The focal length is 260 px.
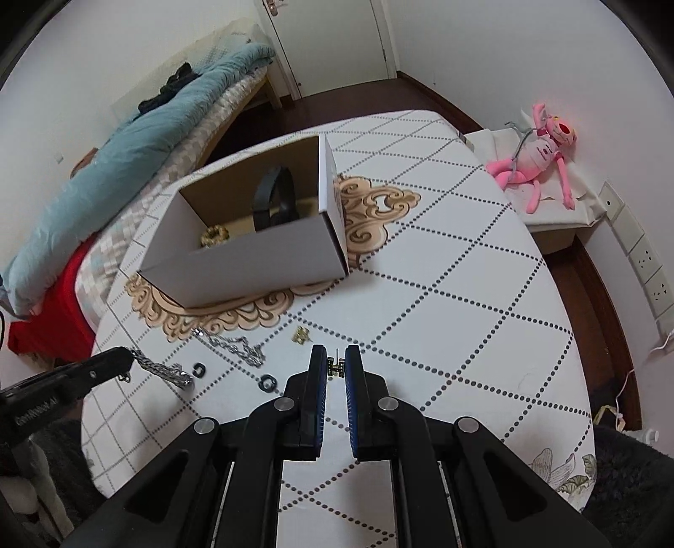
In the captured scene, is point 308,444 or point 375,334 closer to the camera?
point 308,444

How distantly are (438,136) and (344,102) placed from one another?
5.393 ft

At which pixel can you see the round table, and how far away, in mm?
(464,316), 166 mm

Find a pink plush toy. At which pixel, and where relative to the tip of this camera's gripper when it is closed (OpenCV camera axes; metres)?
[535,160], offset (0.537, -0.373, 0.349)

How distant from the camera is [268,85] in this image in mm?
1550

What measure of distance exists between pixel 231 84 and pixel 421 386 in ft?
4.751

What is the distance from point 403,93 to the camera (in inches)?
55.86

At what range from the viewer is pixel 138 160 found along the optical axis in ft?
1.358

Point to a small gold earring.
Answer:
(336, 366)

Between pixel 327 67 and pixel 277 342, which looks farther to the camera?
pixel 327 67

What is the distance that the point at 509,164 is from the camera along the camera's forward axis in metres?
0.534

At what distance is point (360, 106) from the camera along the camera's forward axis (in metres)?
1.408

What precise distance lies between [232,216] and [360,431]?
28.1 centimetres

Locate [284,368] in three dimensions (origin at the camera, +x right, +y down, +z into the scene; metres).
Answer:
(-0.037, 0.060, 0.181)

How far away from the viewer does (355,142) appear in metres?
0.318

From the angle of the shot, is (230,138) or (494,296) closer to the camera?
(494,296)

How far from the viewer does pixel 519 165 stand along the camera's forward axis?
1.701ft

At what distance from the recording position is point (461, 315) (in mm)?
167

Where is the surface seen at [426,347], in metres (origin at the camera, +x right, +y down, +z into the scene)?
(0.061, 0.040, 0.163)

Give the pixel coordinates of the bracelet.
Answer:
(167, 371)

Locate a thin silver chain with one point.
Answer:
[236,346]

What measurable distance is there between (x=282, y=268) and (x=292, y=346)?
0.059 m

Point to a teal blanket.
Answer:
(127, 148)
